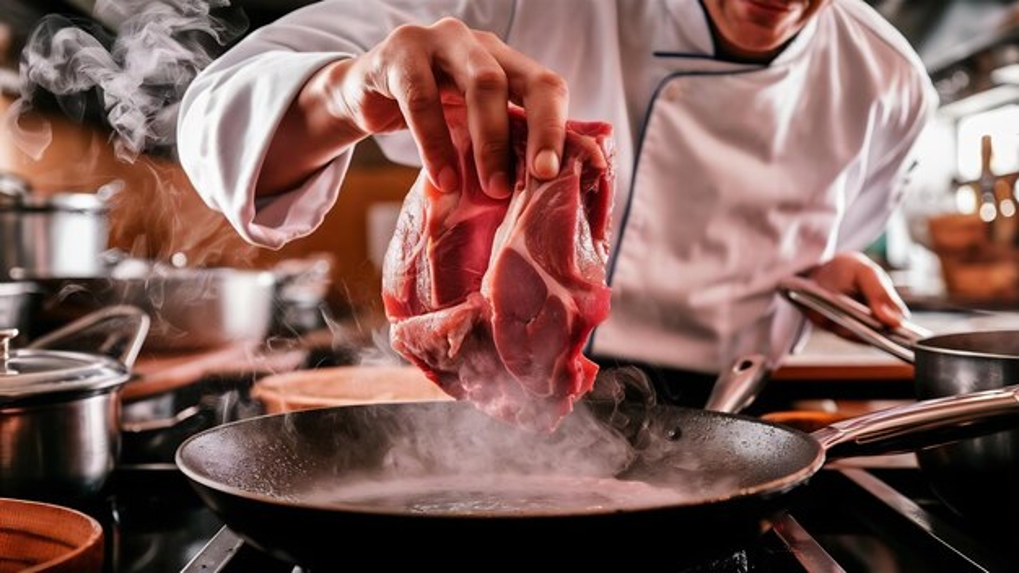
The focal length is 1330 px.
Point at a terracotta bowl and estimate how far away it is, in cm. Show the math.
Pixel: (345, 388)
Edge pixels: (251, 391), (445, 393)
Size in pixels = √((445 - 251)² + (393 - 391)²) = 194 px
True size ≈ 16.4 cm
Distance = focal length × true size / size in pixels = 1330 × 16.4 / 194 = 112.4 cm
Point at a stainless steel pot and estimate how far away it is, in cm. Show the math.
Pixel: (173, 301)
Edge pixels: (44, 293), (272, 310)
Size in pixels = √((272 - 44)² + (310 - 293)²) = 229 px
True size ≈ 25.9 cm
Distance = focal length × true size / size in pixels = 1330 × 25.9 / 229 = 150.4 cm
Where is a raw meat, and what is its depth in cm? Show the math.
Pixel: (507, 277)
Edge pixels: (477, 404), (523, 114)
Size in pixels = √((523 - 477)² + (404 - 114)²) = 294 px
True size ≈ 18.0 cm
Distance = focal length × true size / size in pixels = 1330 × 18.0 / 294 = 81.4 cm
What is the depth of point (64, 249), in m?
1.623
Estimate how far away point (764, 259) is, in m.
1.268
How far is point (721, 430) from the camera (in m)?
0.864
